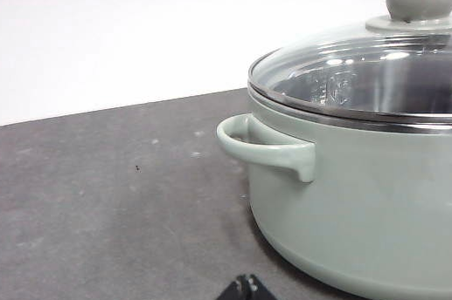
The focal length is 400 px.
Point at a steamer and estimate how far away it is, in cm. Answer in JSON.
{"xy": [379, 207], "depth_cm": 21.4}
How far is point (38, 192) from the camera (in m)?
0.467
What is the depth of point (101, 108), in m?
0.736
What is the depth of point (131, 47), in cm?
69.4
